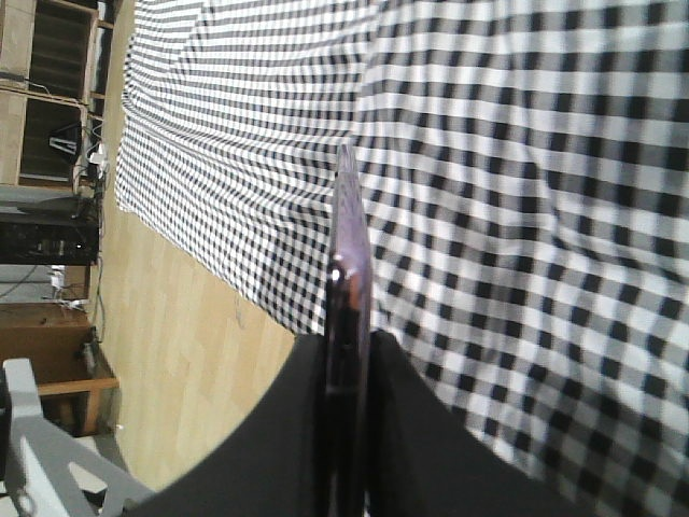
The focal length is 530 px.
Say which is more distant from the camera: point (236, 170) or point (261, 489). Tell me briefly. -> Point (236, 170) is further away.
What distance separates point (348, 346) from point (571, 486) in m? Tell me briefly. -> My estimate is 0.230 m.
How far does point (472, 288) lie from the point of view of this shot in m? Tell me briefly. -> Its depth is about 0.325 m.
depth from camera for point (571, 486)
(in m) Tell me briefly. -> Somewhere near 0.271 m.
